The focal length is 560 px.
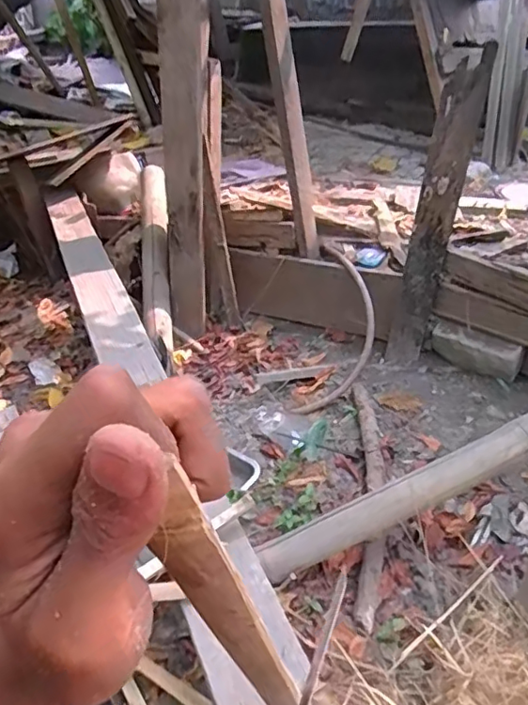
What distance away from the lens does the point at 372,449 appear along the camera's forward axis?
3.805 ft

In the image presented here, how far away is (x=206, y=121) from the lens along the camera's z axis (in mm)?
1422

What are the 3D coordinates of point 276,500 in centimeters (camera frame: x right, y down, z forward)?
(2.5, 28.9, 110.1)

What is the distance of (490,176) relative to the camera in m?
2.20

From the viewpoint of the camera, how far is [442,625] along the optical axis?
33.28 inches

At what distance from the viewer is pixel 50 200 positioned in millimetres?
1923

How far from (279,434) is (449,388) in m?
0.42

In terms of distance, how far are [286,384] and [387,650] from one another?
0.66 meters

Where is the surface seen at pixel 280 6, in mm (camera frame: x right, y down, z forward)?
(36, -760, 1238)

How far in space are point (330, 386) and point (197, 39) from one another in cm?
85.4

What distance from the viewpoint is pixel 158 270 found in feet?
5.25

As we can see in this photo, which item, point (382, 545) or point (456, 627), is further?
point (382, 545)

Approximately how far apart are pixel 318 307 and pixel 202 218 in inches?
15.57

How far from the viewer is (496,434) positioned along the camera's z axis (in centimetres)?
93.3

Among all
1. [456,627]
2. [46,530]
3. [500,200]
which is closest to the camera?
[46,530]

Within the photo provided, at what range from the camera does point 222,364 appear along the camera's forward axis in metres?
1.51

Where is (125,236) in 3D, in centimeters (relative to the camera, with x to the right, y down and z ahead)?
(-44.8, -37.5, 182.5)

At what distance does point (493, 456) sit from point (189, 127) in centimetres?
100.9

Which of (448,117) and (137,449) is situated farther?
(448,117)

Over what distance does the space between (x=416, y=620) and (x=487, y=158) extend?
1943 millimetres

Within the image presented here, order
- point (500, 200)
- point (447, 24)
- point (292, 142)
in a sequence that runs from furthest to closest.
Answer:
point (447, 24), point (500, 200), point (292, 142)

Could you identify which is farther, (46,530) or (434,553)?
(434,553)

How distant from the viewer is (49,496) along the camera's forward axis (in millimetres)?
135
